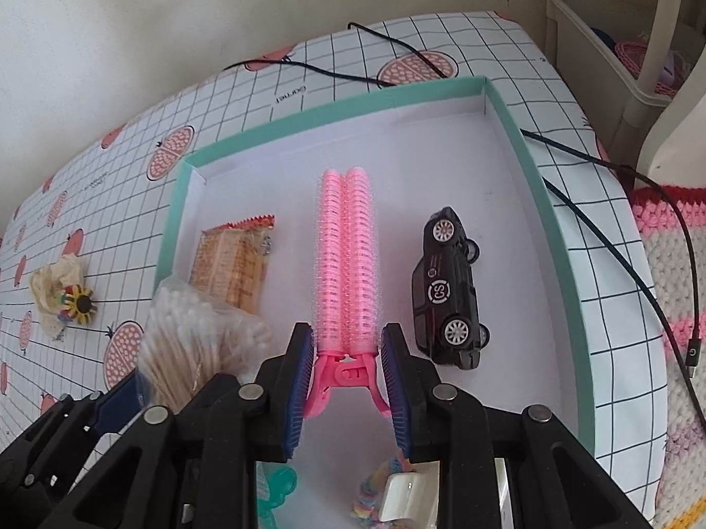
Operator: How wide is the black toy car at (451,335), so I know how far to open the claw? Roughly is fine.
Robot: roughly 27 mm
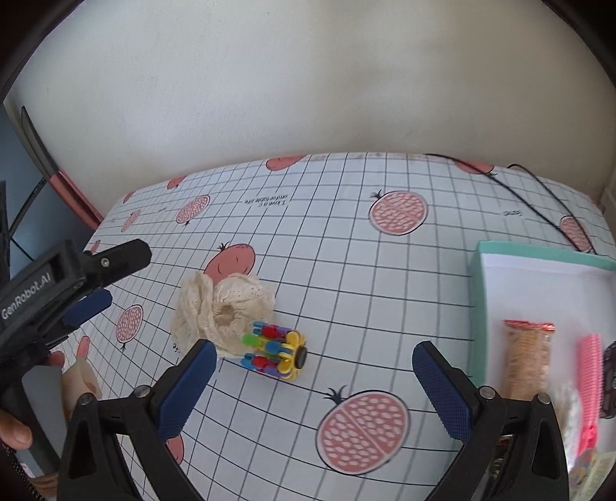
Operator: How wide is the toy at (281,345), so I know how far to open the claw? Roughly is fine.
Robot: roughly 47 mm
